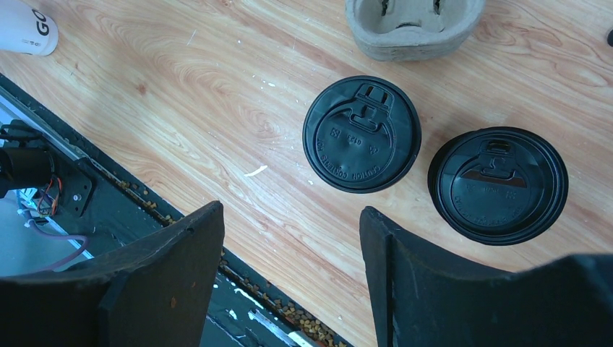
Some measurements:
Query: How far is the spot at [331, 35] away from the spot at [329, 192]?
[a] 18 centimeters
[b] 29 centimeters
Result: a
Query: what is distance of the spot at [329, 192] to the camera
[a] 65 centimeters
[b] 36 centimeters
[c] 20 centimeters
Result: b
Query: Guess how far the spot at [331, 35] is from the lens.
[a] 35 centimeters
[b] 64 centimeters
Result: a
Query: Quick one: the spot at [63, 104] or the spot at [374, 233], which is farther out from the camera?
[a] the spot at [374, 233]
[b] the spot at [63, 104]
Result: b
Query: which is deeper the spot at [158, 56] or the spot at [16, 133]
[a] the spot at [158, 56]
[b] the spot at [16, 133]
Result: b
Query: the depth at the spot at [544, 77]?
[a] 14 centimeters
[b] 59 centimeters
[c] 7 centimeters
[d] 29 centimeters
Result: d
